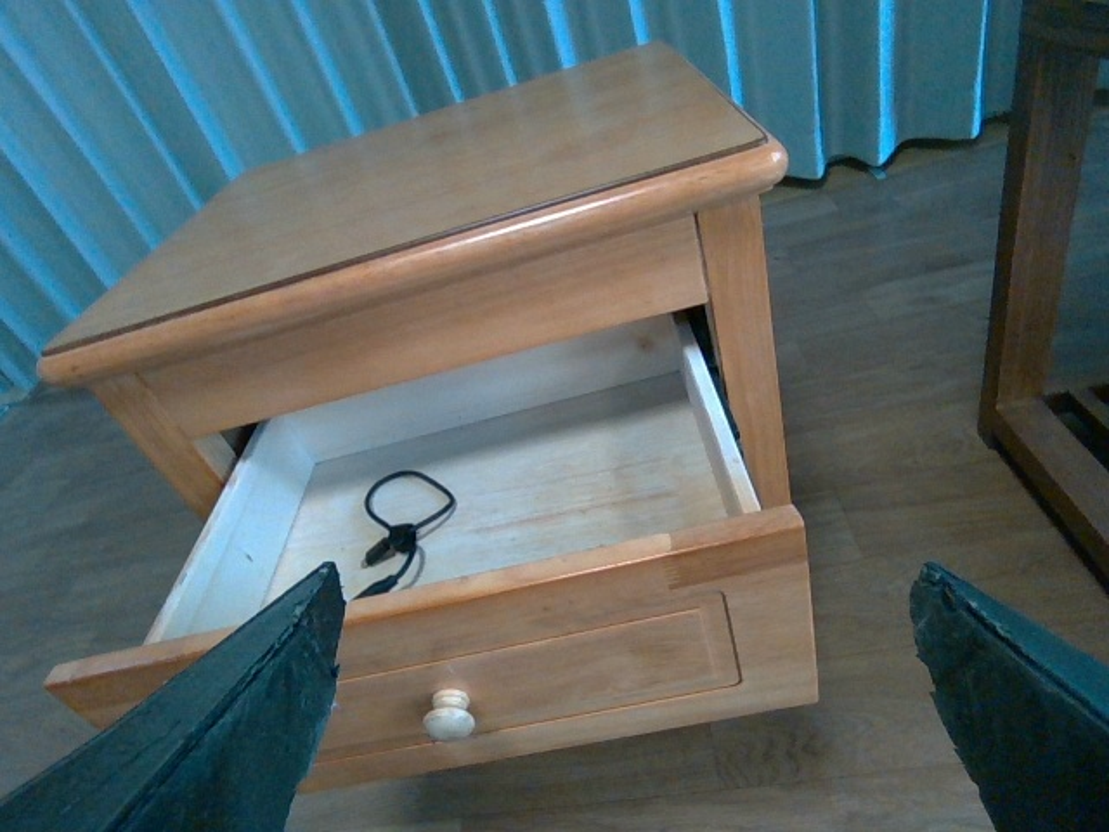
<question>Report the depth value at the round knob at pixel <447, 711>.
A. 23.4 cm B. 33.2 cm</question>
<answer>B</answer>
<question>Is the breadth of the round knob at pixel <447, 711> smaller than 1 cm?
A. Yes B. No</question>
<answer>B</answer>
